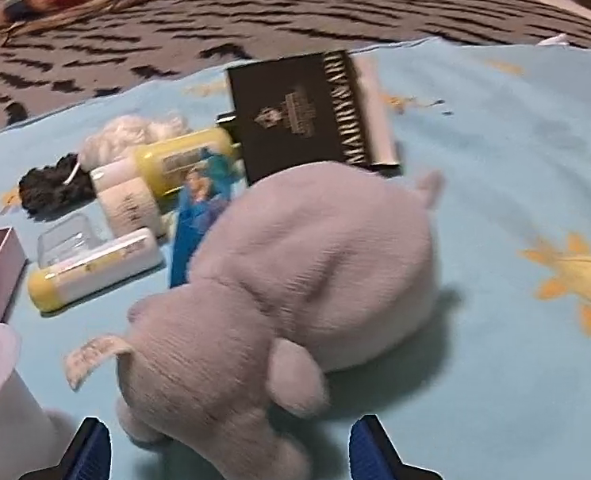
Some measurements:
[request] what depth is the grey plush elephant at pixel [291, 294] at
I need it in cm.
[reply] 12.4 cm
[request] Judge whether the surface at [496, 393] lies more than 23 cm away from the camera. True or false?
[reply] false
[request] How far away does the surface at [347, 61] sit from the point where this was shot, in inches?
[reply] 10.4 in
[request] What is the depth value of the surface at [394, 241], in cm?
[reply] 13.4 cm
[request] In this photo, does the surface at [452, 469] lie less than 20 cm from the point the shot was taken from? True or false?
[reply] true
